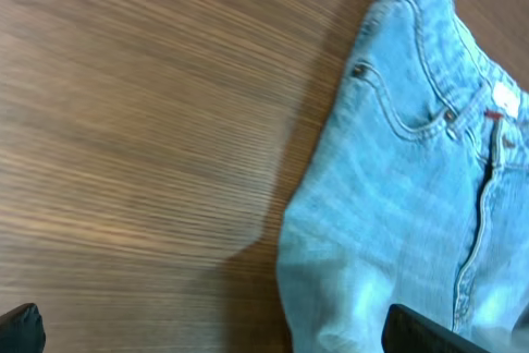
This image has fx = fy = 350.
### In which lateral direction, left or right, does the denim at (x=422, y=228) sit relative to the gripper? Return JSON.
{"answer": "right"}

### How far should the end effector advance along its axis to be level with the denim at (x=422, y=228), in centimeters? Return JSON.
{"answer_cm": 17.8}

